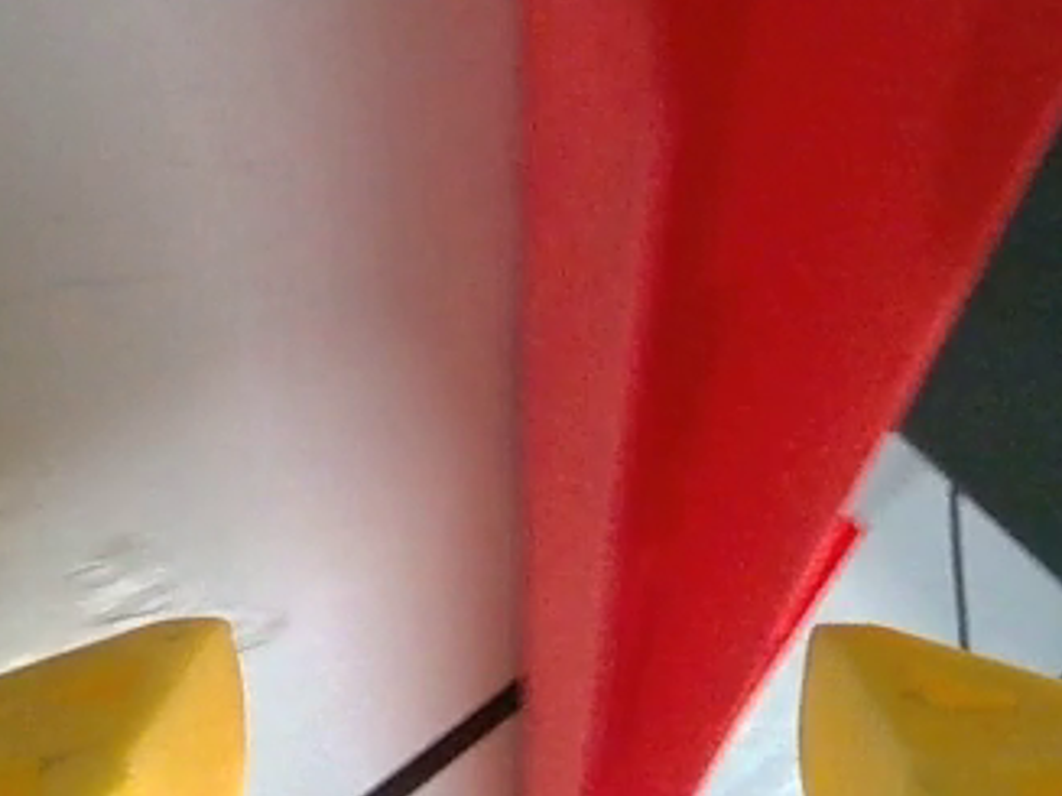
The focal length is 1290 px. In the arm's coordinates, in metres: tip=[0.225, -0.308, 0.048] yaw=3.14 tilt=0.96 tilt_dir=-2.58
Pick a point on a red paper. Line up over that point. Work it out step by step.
Red paper: at (829, 50)
Where the gripper would land: (197, 589)
Offset right in the image ~ 0.043 m
Offset up in the image ~ 0.050 m
Image right, in the arm's axes = (cos(yaw), sin(yaw)) = (cos(3.14), sin(3.14)) = (-1.000, 0.002)
Image up, in the arm's axes = (-sin(yaw), cos(yaw)) = (-0.002, -1.000)
Move = offset right * image right + offset up * image up = 0.043 * (-1.000, 0.002) + 0.050 * (-0.002, -1.000) = (-0.043, -0.050) m
Goal = tip + move = (0.225, -0.308) + (-0.043, -0.050) = (0.182, -0.358) m
Distance to move = sqrt((-0.043)**2 + (-0.050)**2) = 0.066 m
Lined up already (within 0.02 m)? 0.066 >= 0.02, so no
